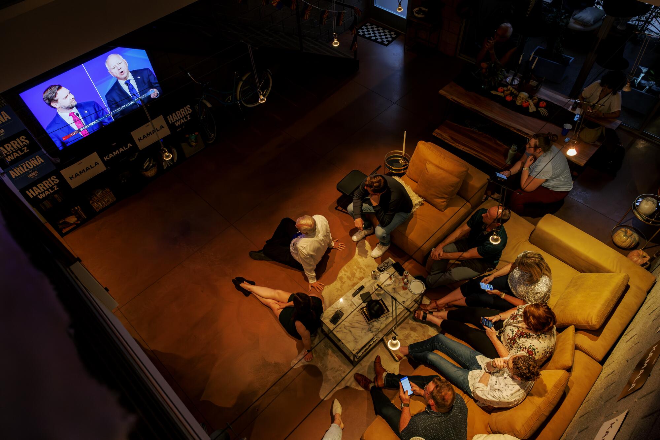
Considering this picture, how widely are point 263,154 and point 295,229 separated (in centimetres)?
169

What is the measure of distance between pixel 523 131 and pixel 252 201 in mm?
3779

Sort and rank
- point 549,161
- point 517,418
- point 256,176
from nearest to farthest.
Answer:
1. point 517,418
2. point 549,161
3. point 256,176

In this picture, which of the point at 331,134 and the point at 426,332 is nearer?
the point at 426,332

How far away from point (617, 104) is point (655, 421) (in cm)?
486

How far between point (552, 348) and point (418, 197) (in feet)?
7.21

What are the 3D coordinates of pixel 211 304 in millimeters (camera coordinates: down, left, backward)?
(1005, 1410, -4723)

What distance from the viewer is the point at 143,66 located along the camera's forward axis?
17.4 ft

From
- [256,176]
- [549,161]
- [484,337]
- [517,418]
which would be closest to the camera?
[517,418]

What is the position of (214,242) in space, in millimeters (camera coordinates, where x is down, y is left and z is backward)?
(300, 1523, -5246)

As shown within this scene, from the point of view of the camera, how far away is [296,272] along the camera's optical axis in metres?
4.94

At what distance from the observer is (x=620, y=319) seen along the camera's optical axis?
141 inches

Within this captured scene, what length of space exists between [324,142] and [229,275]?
2.62 metres

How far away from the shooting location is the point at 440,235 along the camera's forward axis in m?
4.68

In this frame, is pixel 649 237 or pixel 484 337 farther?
pixel 649 237

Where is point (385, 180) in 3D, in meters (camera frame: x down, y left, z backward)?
(-0.43, -0.61, -4.40)

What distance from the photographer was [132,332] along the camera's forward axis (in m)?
4.53

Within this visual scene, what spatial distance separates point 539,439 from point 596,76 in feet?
18.0

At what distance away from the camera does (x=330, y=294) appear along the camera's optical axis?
471cm

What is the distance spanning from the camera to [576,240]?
4.23 meters

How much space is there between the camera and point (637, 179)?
219 inches

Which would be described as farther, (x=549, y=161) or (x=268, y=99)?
(x=268, y=99)

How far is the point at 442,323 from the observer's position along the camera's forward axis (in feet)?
13.3
